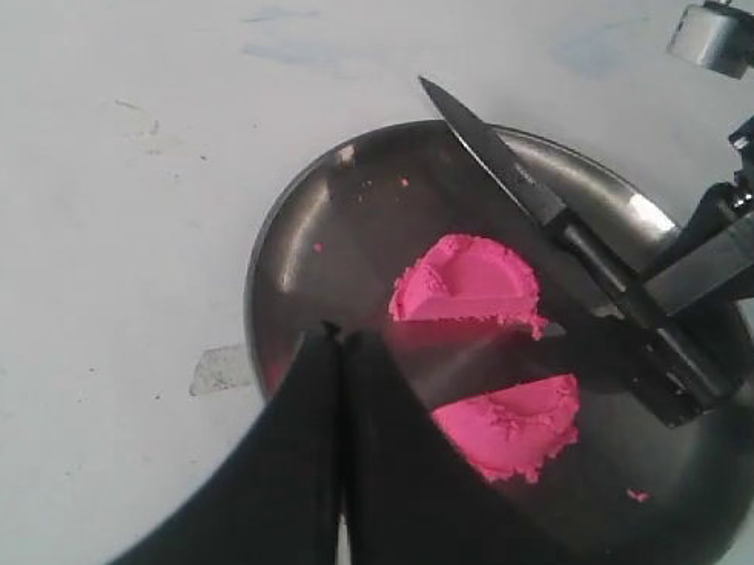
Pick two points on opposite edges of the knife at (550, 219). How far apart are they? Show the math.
Physical size ≈ 24.6 cm
Opposite edges: (419, 78), (719, 400)
Size in pixels = √((719 − 419)² + (400 − 78)²) = 440 px
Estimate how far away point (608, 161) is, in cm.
47.4
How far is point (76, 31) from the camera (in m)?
0.48
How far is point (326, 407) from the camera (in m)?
0.09
